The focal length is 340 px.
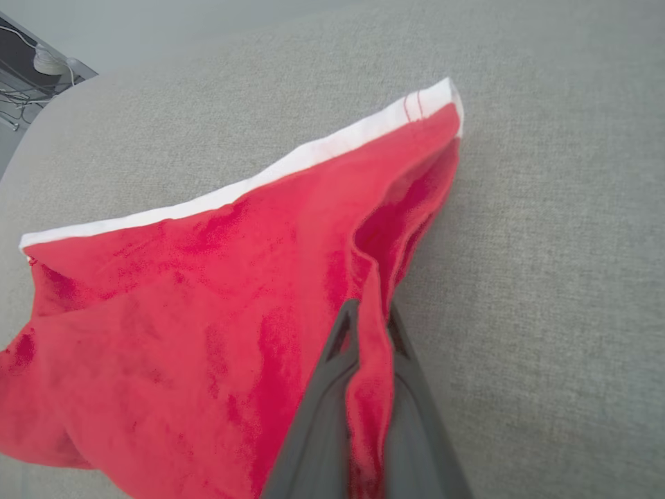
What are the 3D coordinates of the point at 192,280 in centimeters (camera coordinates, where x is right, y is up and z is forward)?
(-7.7, -1.7, 19.4)

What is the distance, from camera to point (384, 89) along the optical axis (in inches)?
8.15

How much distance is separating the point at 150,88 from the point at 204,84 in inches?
3.05

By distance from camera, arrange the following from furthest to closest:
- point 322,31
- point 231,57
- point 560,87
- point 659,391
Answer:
point 231,57
point 322,31
point 560,87
point 659,391

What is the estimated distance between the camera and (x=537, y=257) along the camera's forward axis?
0.130 metres

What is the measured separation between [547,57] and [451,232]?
0.102 metres

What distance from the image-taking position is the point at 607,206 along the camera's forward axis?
12.5 cm

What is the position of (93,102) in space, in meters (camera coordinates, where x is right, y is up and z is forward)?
(-0.260, 0.159, 0.396)

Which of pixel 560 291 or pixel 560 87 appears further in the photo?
pixel 560 87

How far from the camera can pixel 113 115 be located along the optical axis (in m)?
0.359

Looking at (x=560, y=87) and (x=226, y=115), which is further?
(x=226, y=115)

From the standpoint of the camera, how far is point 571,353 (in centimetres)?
11.3

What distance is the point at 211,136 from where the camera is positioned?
27.4 cm

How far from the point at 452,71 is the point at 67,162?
1.260 feet

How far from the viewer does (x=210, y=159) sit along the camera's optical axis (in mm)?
263

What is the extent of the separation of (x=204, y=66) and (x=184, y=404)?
11.08 inches

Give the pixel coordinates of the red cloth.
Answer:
[195, 311]

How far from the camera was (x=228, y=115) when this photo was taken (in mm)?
272
